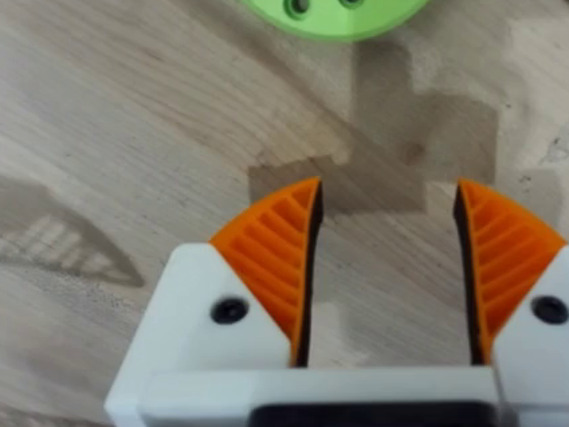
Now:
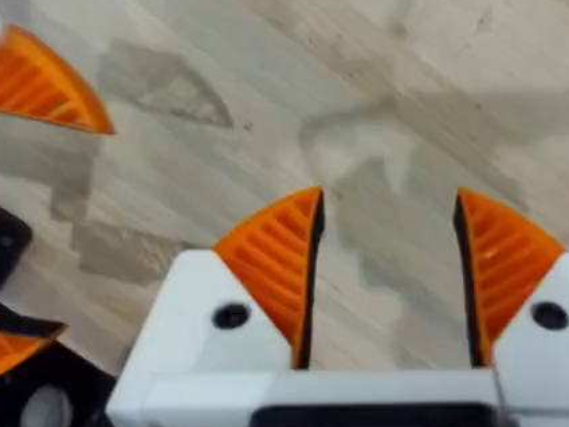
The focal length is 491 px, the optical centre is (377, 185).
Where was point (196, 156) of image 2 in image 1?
[90, 324]
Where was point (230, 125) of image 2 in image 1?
[137, 284]
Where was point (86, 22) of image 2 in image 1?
out of view
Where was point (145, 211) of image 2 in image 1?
[24, 390]
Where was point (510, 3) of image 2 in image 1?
out of view
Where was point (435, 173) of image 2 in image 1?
[460, 347]
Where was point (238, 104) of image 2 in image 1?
[146, 256]
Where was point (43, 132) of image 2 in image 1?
out of view
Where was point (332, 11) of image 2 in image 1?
[297, 119]
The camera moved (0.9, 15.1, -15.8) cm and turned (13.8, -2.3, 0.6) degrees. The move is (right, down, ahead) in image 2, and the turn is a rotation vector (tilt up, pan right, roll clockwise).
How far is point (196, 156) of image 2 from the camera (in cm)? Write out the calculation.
In image 1: (90, 324)
Lens distortion: small
Without the rotation = (90, 324) rotated by (-13.8, 2.3, -0.6) degrees = (90, 462)
Parallax in y = 462 - 156 = 306 px
Pixels from centre = 462 - 185 = 277 px
Depth = (focal length · move down - pixels from centre · move ahead) / parallax = (491 · 15.1 - 277 · (-15.8)) / 306 = (7414.1 - (-4376.6)) / 306 = 11790.7 / 306 = 38.5 cm
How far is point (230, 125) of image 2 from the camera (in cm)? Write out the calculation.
In image 1: (137, 284)
Lens distortion: small
Without the rotation = (137, 284) rotated by (-13.8, 2.3, -0.6) degrees = (144, 415)
Parallax in y = 415 - 125 = 290 px
Pixels from centre = 415 - 185 = 230 px
Depth = (focal length · move down - pixels from centre · move ahead) / parallax = (491 · 15.1 - 230 · (-15.8)) / 290 = (7414.1 - (-3634)) / 290 = 11048.1 / 290 = 38.1 cm
